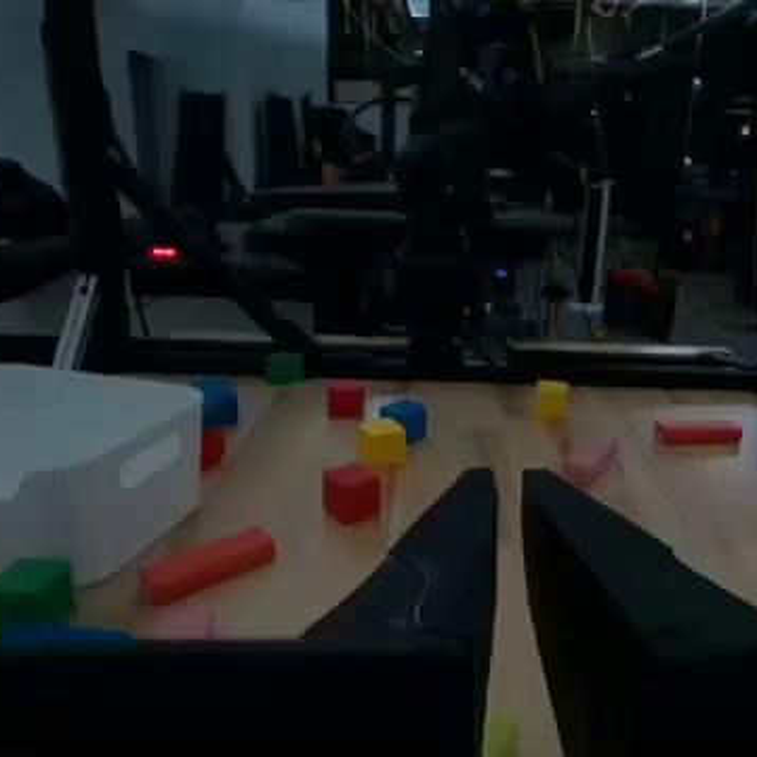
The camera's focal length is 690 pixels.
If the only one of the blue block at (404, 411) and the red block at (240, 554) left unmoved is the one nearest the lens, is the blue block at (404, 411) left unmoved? No
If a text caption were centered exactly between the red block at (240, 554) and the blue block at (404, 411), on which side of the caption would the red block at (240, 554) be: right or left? Left
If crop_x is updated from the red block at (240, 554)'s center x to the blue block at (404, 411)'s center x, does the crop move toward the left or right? Right
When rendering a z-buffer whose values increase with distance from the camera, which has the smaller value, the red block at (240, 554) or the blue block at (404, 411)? The red block
